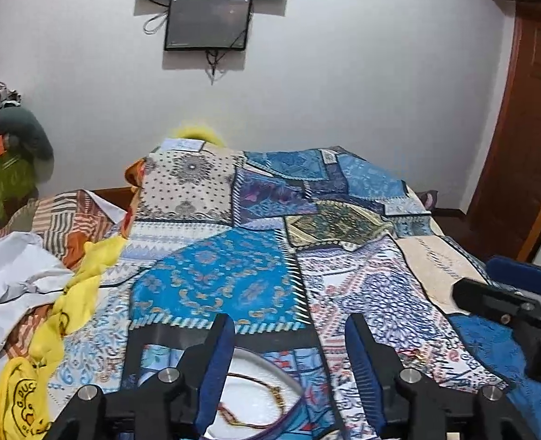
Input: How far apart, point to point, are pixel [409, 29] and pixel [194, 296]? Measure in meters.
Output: 1.83 metres.
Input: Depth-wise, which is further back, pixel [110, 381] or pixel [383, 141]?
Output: Pixel [383, 141].
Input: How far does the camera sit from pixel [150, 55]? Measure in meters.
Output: 1.18 metres.
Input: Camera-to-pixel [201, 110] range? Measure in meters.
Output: 1.39 metres.
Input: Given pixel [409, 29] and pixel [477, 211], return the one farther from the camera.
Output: Pixel [477, 211].
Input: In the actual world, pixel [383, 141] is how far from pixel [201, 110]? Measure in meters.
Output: 1.10 metres.
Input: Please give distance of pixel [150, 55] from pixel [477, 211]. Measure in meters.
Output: 2.47 metres.
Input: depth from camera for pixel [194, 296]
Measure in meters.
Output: 0.33 metres.
